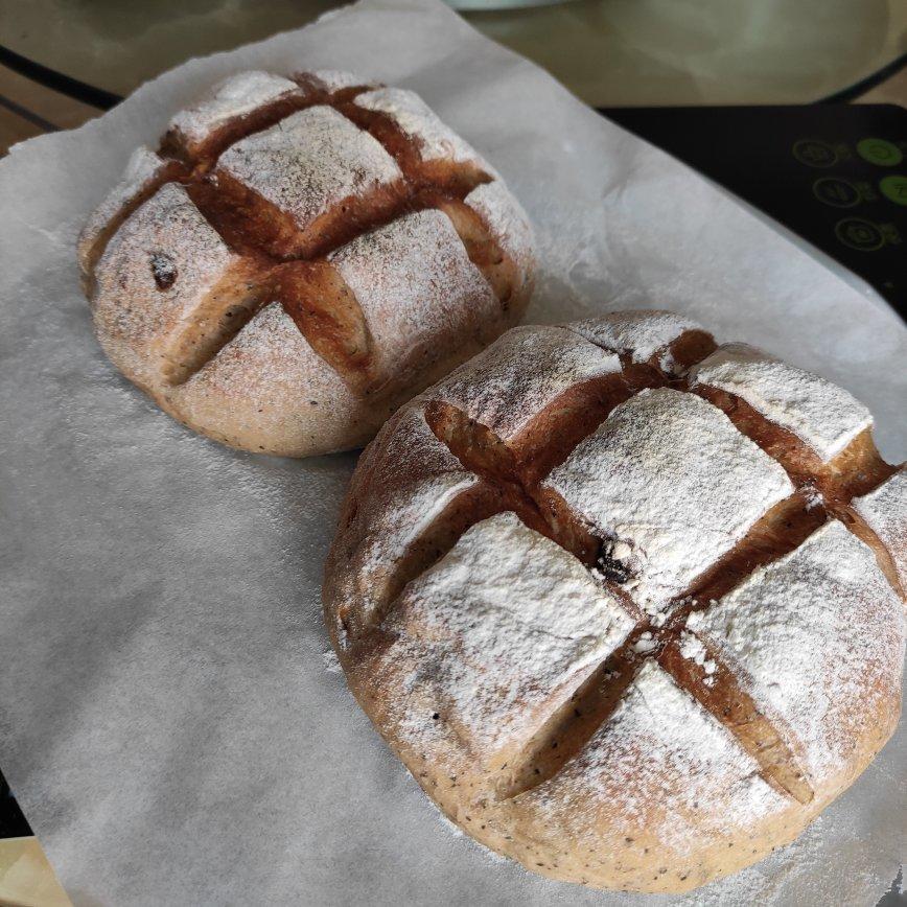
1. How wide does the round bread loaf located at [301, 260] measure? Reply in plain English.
The true width of the round bread loaf located at [301, 260] is 15.3 cm.
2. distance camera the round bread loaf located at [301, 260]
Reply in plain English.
In camera coordinates, the round bread loaf located at [301, 260] has a depth of 45.1 cm.
